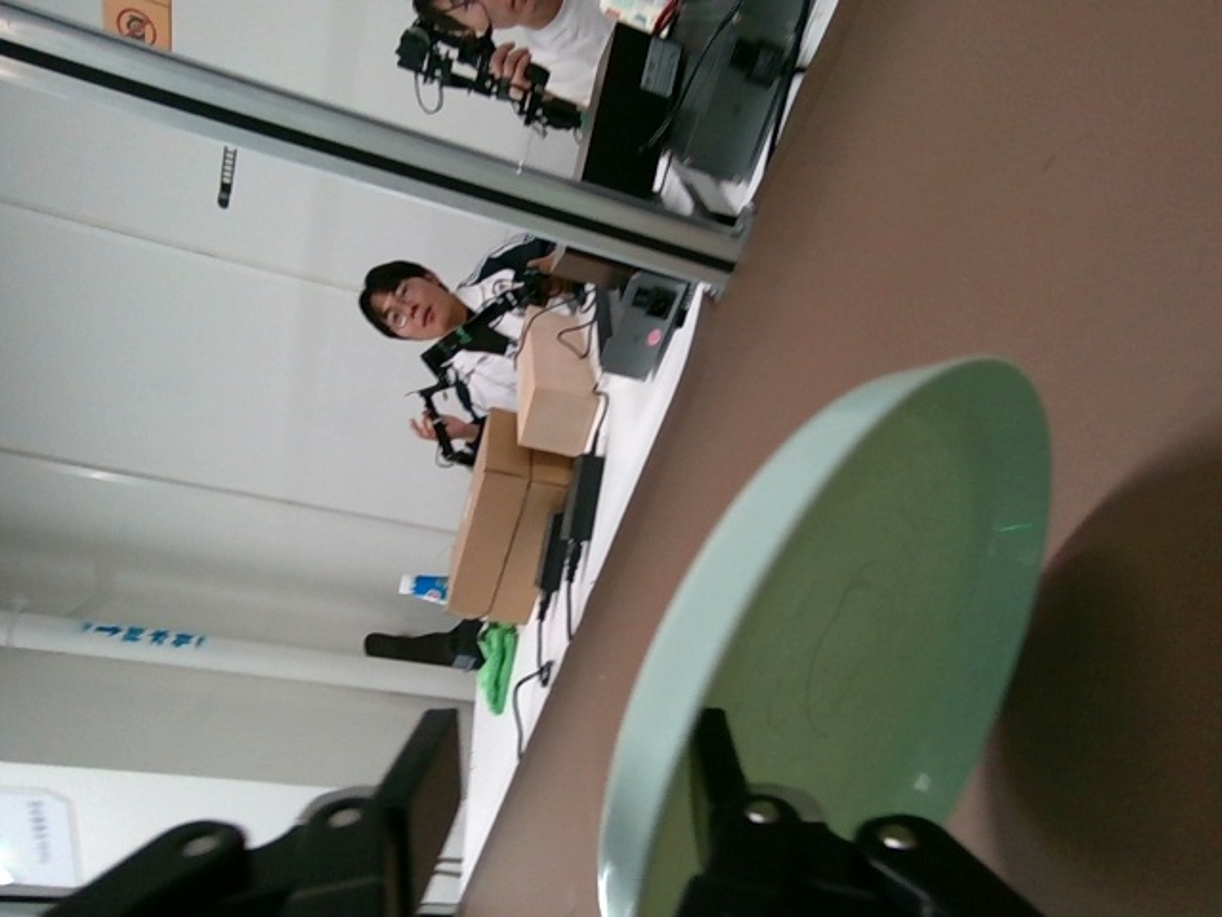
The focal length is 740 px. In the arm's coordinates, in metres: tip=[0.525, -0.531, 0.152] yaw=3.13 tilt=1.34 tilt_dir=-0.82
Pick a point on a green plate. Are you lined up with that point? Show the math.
Green plate: at (860, 629)
Spot straight below the gripper: (1120, 797)
Error right in the picture ≈ 0.008 m (measured in the arm's xy plane; from this camera angle, the point appears left of the landing spot)
Error up in the picture ≈ 0.036 m
Picture right, in the arm's axes = (cos(yaw), sin(yaw)) = (cos(3.13), sin(3.13)) = (-1.000, 0.012)
Picture up, in the arm's axes = (-sin(yaw), cos(yaw)) = (-0.012, -1.000)
Move = error right * picture right + error up * picture up = 0.008 * (-1.000, 0.012) + 0.036 * (-0.012, -1.000) = (-0.008, -0.036) m
New position = tip + move = (0.525, -0.531) + (-0.008, -0.036) = (0.517, -0.567) m
Distance to move = sqrt((-0.008)^2 + (-0.036)^2) = 0.037 m
Lined up (within 0.02 m)? 0.037 >= 0.02, so no
